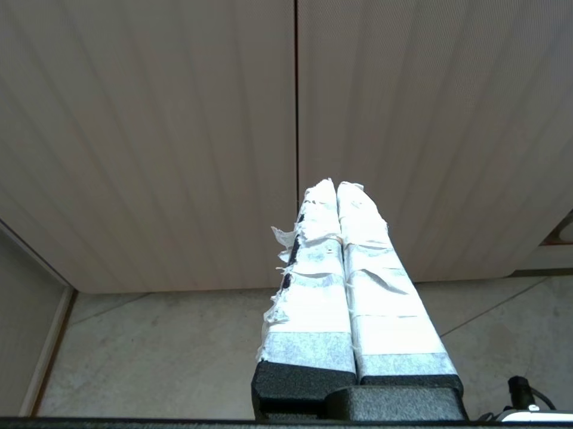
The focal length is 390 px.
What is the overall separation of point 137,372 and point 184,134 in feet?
1.65

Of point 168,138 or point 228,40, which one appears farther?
point 168,138

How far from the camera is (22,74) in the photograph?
0.38 m

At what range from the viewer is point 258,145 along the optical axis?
1.481ft

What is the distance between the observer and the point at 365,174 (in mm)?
497

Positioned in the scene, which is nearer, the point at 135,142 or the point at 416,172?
the point at 135,142

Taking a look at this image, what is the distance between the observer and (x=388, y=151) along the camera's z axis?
46.4cm

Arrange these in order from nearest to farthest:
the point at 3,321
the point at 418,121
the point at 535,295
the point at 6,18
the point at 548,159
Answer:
the point at 6,18 < the point at 418,121 < the point at 548,159 < the point at 3,321 < the point at 535,295

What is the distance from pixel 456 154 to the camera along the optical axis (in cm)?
47.3

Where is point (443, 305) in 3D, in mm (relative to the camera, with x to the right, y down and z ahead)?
(326, 189, 781)

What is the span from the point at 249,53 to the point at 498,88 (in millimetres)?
257

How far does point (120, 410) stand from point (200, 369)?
0.495 ft

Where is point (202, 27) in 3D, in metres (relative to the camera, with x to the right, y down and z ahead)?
(-0.072, -0.161, 0.339)

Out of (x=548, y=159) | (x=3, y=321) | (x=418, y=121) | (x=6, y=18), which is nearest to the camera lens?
(x=6, y=18)

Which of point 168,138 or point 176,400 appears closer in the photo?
point 168,138

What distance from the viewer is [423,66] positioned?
371mm

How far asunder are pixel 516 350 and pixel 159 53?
30.83 inches

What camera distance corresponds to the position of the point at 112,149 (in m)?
0.45

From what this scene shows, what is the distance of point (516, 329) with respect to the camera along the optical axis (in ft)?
2.45

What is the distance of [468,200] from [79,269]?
0.65m

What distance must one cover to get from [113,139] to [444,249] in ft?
1.77

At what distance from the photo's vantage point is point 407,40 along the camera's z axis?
0.35 metres

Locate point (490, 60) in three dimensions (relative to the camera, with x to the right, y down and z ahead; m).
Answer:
(0.199, -0.149, 0.367)
